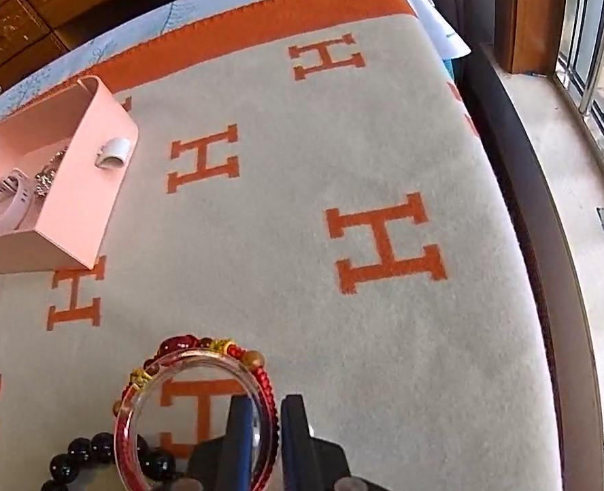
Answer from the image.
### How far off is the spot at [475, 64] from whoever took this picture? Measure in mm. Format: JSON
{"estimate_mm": 820}

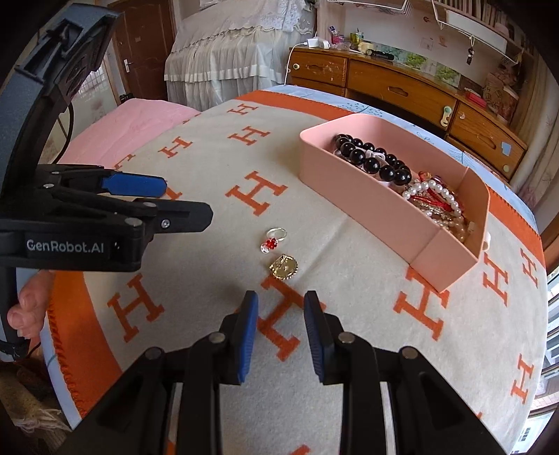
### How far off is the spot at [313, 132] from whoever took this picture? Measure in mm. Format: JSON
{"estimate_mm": 184}

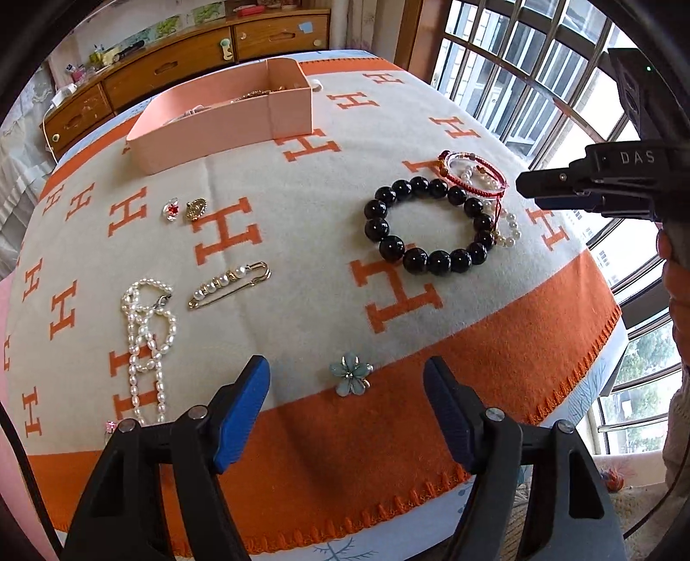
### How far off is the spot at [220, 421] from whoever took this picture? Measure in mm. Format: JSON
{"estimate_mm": 69}

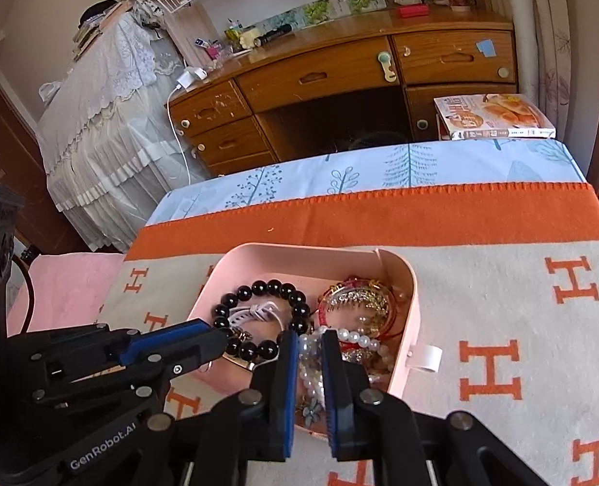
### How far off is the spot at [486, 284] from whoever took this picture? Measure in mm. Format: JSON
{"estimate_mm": 197}

